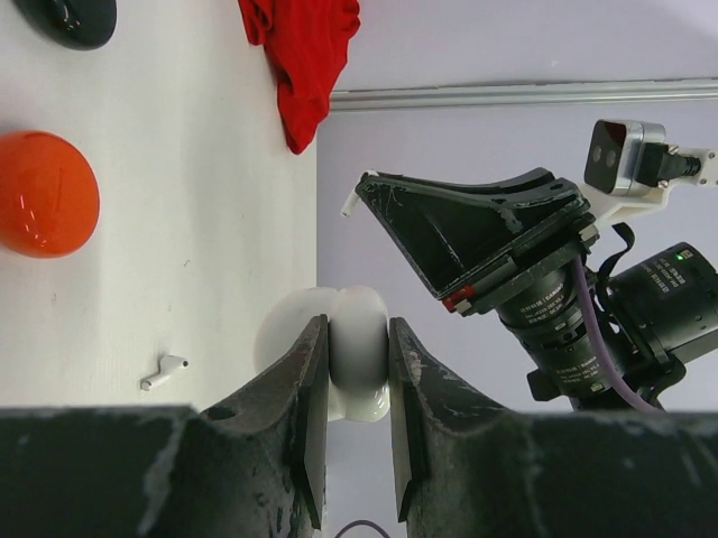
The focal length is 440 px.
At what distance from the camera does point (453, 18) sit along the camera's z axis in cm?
66.0

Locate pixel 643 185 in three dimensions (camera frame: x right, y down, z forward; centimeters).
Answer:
(15.7, -4.7, 24.5)

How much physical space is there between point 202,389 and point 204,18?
0.290 meters

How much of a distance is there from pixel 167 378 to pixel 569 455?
27.8cm

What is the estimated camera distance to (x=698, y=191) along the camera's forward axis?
823 mm

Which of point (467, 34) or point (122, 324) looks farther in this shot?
point (467, 34)

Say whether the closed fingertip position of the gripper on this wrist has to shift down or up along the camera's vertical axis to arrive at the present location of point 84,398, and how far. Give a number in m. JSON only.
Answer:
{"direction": "down", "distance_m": 0.043}

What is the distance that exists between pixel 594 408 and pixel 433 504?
278 millimetres

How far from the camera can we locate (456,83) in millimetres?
855

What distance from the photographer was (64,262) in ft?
0.637

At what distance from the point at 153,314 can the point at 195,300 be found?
0.058m

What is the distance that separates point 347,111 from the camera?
0.886 meters

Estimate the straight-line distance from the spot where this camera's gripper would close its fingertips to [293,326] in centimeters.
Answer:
2.4

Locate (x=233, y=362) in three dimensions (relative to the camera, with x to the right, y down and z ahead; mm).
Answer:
(-120, 86, 396)

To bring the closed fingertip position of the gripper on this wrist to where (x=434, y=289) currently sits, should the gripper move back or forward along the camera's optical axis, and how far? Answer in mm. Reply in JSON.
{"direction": "forward", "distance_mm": 111}

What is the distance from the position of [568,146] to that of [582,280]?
68.8cm

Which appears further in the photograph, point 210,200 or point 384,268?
point 384,268

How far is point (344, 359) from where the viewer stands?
13.9 cm

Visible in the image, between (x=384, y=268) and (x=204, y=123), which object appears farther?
(x=384, y=268)

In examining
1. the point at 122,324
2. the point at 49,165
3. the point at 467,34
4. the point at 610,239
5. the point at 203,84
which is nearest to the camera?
the point at 49,165

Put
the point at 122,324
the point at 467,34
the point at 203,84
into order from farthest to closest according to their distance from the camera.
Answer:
1. the point at 467,34
2. the point at 203,84
3. the point at 122,324

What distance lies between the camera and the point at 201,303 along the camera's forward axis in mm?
331

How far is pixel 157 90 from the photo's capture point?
273 mm

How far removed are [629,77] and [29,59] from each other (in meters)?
0.956

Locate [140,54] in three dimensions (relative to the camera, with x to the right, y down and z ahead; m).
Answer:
(-0.133, -0.126, 0.255)

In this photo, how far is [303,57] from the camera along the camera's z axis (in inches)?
20.36

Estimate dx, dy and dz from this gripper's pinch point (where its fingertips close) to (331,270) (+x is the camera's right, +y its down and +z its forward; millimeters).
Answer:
(-66, -14, 719)
